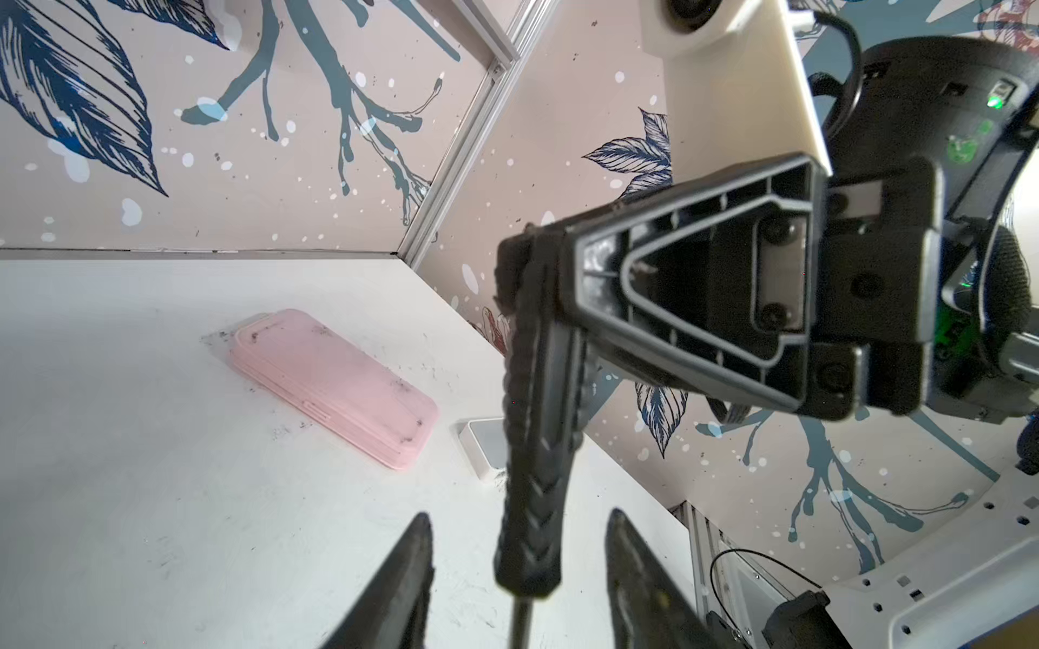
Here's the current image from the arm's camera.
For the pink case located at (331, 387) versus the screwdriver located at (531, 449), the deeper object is the pink case.
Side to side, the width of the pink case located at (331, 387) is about 8.9 centimetres.
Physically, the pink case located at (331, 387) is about 21.2 centimetres in length.
